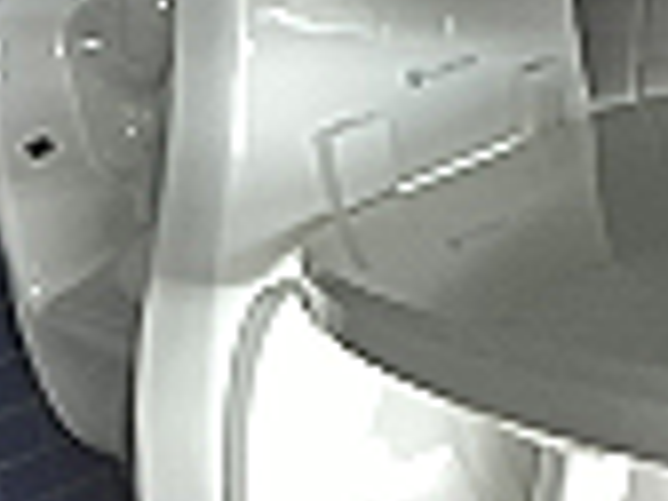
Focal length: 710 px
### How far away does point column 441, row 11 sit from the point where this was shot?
363 millimetres.

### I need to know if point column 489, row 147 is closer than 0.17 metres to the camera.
No.

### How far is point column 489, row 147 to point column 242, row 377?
186 millimetres.

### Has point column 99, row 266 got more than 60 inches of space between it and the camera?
No.

